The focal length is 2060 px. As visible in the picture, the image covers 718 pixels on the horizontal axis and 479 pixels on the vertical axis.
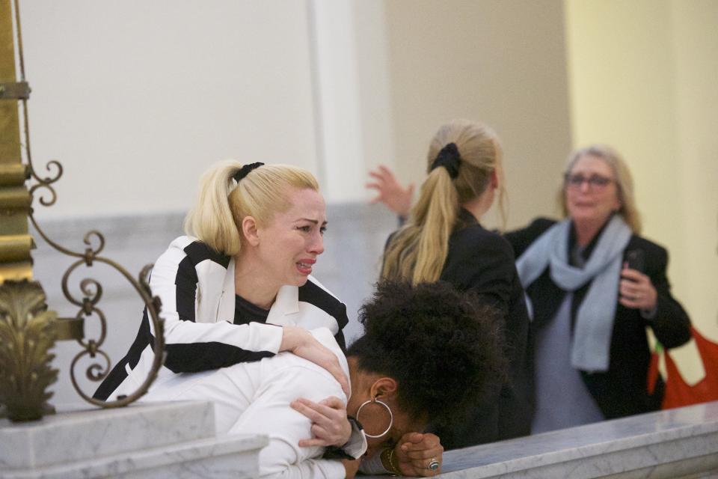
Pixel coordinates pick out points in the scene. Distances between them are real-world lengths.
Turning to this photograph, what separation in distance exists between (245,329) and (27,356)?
3.33ft

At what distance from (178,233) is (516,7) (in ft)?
13.1

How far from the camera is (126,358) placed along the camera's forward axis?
5352 mm

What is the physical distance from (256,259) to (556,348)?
4.28 m

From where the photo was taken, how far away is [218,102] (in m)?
12.2

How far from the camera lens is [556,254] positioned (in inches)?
396

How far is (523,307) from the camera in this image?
6.77 meters

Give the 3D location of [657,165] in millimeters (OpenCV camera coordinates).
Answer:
(2590, -638, 17859)

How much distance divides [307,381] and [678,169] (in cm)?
1364

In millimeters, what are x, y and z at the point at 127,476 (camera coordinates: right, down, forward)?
(-415, 424, 3693)

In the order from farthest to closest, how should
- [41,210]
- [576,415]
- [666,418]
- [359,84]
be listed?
[359,84] → [41,210] → [576,415] → [666,418]

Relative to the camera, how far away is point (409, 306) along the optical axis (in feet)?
15.7

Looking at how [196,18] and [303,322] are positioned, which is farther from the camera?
[196,18]

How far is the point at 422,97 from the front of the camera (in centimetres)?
1327

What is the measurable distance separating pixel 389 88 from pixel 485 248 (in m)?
6.45

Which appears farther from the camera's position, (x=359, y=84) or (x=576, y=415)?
(x=359, y=84)

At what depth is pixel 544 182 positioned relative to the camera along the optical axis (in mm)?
14398

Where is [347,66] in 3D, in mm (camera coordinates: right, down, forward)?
(-73, -1083, 12891)

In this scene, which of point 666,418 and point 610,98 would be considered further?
point 610,98

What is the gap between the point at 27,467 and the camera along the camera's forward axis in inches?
141

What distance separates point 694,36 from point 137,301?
7.74 metres

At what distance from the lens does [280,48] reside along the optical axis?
503 inches

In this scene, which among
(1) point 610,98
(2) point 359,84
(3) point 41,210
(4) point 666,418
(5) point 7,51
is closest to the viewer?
(5) point 7,51
